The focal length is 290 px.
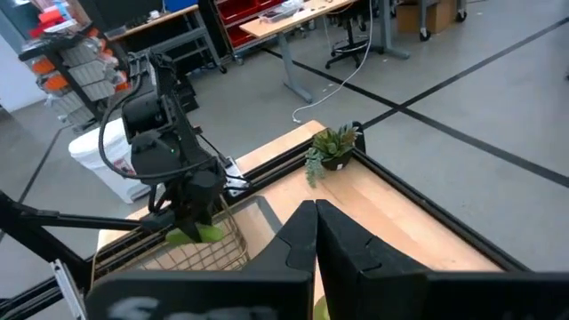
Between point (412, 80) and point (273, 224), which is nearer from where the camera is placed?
point (273, 224)

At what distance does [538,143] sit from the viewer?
66.18 inches

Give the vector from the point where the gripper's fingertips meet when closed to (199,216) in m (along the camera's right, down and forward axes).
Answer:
(-0.172, 0.084, 0.428)

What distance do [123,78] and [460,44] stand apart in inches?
126.67

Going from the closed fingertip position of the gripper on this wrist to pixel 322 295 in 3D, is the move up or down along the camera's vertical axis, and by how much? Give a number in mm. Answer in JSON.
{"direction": "down", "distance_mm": 218}

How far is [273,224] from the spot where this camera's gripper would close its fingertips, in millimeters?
575

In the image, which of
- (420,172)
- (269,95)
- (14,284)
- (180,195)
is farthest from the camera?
(269,95)

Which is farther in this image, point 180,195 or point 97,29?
point 97,29

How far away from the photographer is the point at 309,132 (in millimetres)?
907

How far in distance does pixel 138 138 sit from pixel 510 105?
7.963 ft

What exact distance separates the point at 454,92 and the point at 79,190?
11.187ft

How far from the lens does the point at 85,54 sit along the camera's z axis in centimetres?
218.0

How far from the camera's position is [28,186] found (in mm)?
3011

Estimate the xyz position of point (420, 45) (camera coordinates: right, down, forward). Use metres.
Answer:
(1.476, -1.270, 3.125)

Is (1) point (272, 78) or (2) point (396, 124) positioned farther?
(1) point (272, 78)

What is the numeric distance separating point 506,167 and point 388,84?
1.340 m

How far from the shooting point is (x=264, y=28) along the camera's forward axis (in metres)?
2.479

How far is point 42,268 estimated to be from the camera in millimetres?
2008

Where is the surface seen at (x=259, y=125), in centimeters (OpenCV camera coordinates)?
(-25.1, -34.1, 274.3)

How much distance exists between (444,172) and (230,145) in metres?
1.721

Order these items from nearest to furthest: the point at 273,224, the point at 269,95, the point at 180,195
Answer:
the point at 180,195, the point at 273,224, the point at 269,95

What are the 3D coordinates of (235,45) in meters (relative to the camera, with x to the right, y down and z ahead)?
(-0.732, -1.684, 4.160)

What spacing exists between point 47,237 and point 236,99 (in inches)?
115.69

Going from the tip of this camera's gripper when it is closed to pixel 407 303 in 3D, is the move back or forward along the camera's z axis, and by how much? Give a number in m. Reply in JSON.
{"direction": "back", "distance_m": 0.069}

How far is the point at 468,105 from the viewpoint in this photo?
2129mm

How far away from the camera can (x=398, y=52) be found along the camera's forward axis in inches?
118.98

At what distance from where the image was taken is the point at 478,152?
1.767 m
